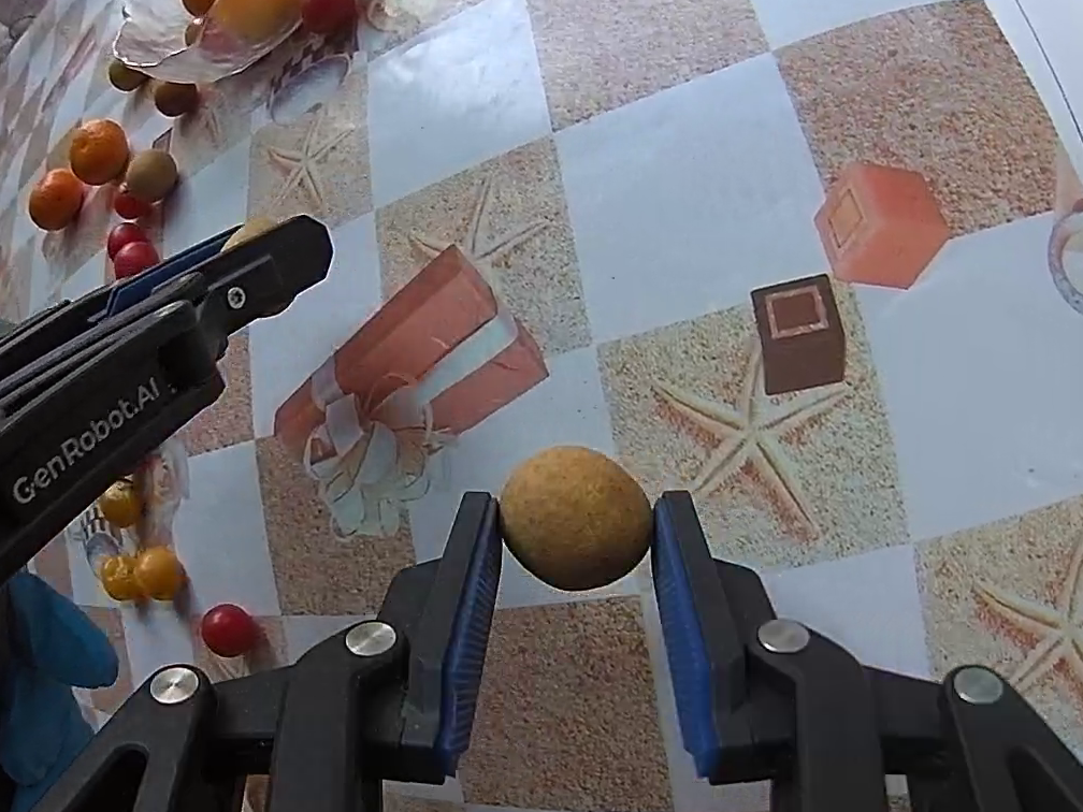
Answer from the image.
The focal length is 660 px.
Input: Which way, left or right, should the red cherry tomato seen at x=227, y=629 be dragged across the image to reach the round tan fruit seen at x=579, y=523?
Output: Right.
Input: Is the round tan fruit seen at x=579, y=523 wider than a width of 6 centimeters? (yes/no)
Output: No.
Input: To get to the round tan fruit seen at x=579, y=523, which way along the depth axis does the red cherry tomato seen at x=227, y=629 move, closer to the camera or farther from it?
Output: Closer.
